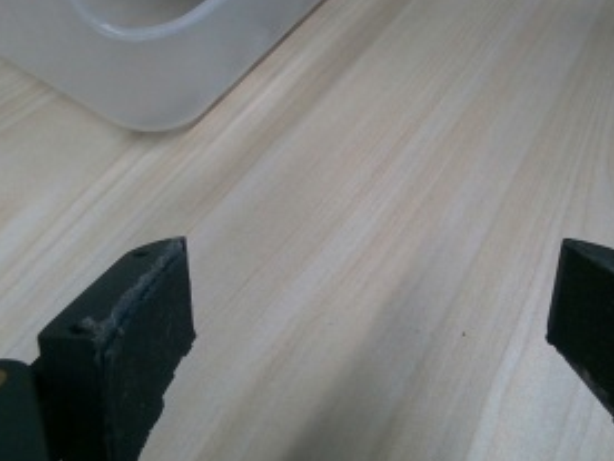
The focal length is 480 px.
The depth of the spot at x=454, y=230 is 16.9 centimetres.
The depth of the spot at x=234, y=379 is 13.8 centimetres.
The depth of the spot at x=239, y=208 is 16.5 centimetres.
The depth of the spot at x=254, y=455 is 12.8 centimetres.
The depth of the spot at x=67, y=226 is 15.7 centimetres.
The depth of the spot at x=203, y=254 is 15.6 centimetres.
